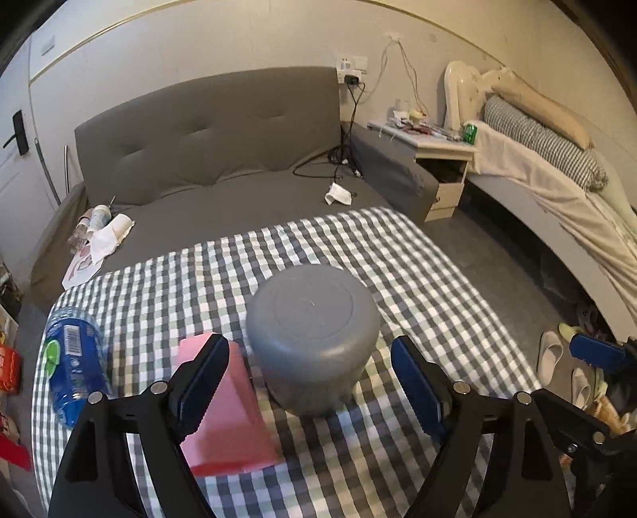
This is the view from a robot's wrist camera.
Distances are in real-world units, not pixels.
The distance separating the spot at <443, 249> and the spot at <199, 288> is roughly 1139 mm.
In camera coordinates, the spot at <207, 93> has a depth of 690 mm.
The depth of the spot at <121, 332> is 205 mm.
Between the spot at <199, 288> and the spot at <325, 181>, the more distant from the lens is the spot at <325, 181>.
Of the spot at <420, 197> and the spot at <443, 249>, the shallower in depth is the spot at <420, 197>.
